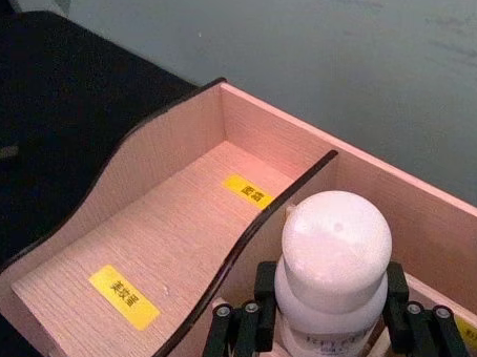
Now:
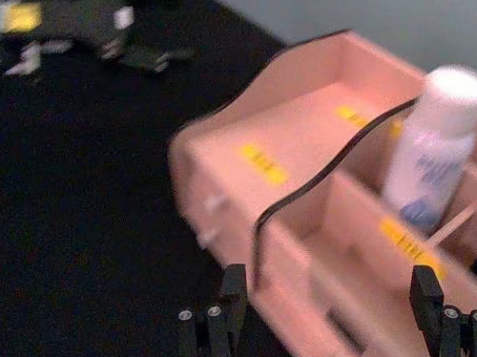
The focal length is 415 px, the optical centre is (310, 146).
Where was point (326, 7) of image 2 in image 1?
[211, 35]
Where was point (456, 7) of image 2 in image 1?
[353, 24]
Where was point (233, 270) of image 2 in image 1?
on the gripper
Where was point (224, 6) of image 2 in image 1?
[102, 42]
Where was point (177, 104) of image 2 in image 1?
[41, 190]
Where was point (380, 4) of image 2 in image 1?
[269, 27]
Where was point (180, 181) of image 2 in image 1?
[22, 331]
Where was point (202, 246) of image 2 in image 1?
out of view
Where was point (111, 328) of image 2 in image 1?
out of view
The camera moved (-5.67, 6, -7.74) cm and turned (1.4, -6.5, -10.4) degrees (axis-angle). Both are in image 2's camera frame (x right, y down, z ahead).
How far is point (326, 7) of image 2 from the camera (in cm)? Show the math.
In image 1: (211, 35)
Lens distortion: small
Without the rotation = (211, 35) rotated by (-1.4, 6.5, 10.4) degrees = (280, 36)
Shift in x = 280 - 326 = -46 px
Pixels from centre = 280 - 310 = -30 px
Depth = (focal length * move right - pixels from centre * move ahead) / shift = (415 * (-5.67) - (-30) * (-7.74)) / (-46) = (-2353.05 - 232.2) / (-46) = -2585.25 / (-46) = 56.2 cm
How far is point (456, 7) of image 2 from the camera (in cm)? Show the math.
In image 1: (353, 24)
Lens distortion: small
Without the rotation = (353, 24) rotated by (-1.4, 6.5, 10.4) degrees = (422, 47)
Shift in y = 47 - 7 = 40 px
Pixels from centre = 47 - 146 = -99 px
Depth = (focal length * move down - pixels from centre * move ahead) / shift = (415 * 6 - (-99) * (-7.74)) / 40 = (2490 - 766.26) / 40 = 1723.74 / 40 = 43.1 cm
